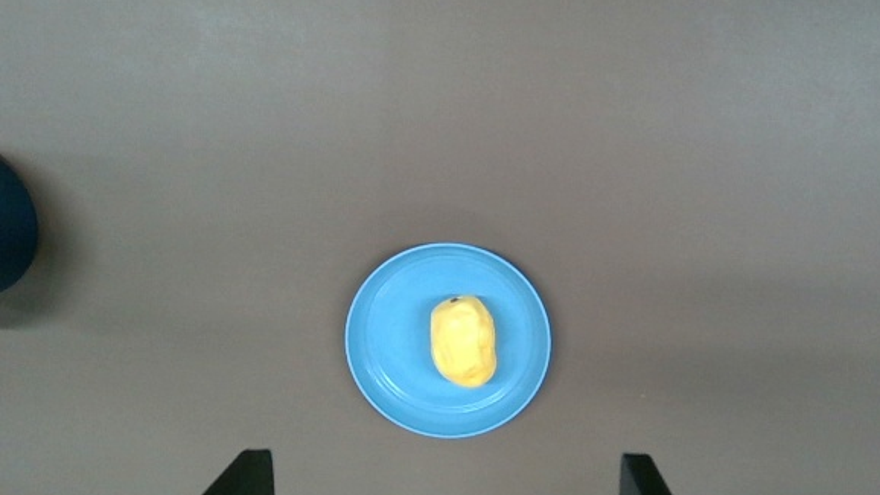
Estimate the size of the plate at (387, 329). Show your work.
Actual size ≈ 20.0 cm
Edge pixels: (346, 341), (550, 341)
Size in pixels = 550 − 346 = 204 px
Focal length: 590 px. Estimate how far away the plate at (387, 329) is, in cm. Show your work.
Depth = focal length × actual size / size in pixels = 590 × 20.0 / 204 = 57.8 cm
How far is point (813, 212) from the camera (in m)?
0.564
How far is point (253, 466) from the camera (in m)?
0.137
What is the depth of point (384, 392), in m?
0.594
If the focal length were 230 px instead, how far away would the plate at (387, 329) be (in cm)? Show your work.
Depth = focal length × actual size / size in pixels = 230 × 20.0 / 204 = 22.5 cm
